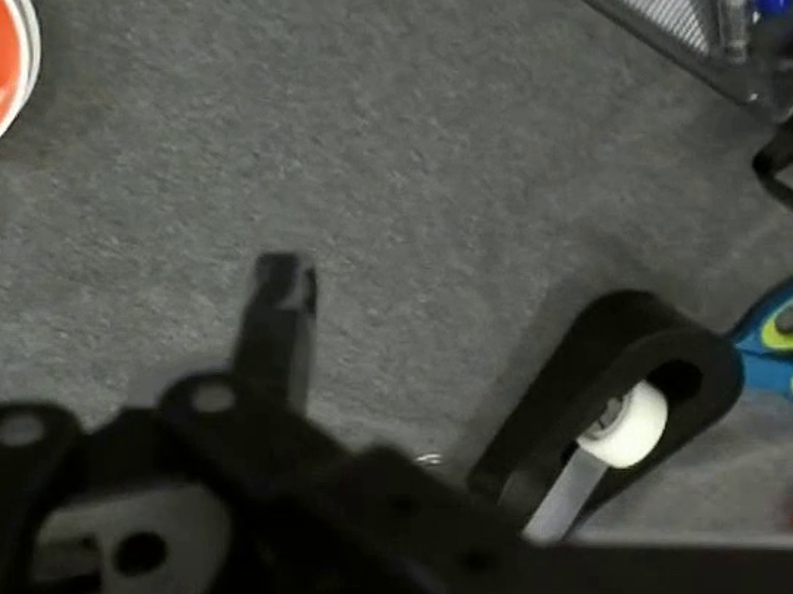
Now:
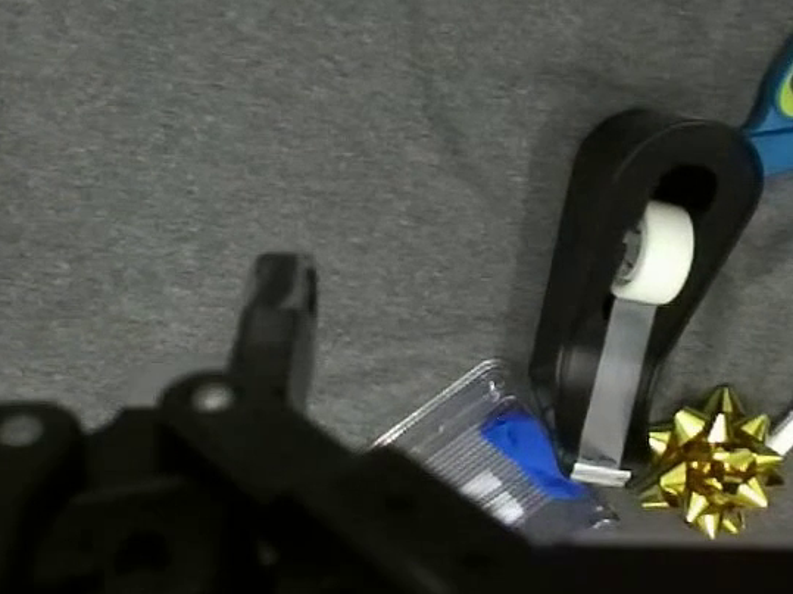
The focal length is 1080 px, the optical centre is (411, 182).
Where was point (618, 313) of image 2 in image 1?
[576, 461]
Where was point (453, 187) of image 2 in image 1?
[472, 298]
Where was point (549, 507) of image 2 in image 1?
out of view
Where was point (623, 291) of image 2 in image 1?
[588, 445]
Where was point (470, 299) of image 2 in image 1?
[444, 396]
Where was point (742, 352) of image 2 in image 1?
[646, 521]
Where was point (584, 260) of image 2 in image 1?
[567, 407]
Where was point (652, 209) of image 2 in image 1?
[641, 386]
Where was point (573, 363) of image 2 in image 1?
[521, 489]
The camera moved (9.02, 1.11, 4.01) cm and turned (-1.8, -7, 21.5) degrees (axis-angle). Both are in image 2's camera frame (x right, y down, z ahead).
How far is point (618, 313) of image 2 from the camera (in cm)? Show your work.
In image 1: (576, 461)
Lens distortion: small
With the camera's turn undone = (576, 461) rotated by (1.8, 7, -21.5) degrees = (798, 328)
Shift in x = 798 - 618 = 180 px
Pixels from centre = 798 - 411 = 387 px
Depth = (focal length × move right - pixels from centre × move ahead) / shift = (1080 × 9.02 - 387 × 4.01) / 180 = (9741.6 - 1551.87) / 180 = 8189.73 / 180 = 45.5 cm
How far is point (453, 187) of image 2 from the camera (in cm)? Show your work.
In image 1: (472, 298)
Lens distortion: small
With the camera's turn undone = (472, 298) rotated by (1.8, 7, -21.5) degrees = (635, 211)
Shift in x = 635 - 453 = 182 px
Pixels from centre = 635 - 411 = 224 px
Depth = (focal length × move right - pixels from centre × move ahead) / shift = (1080 × 9.02 - 224 × 4.01) / 182 = (9741.6 - 898.24) / 182 = 8843.36 / 182 = 48.6 cm
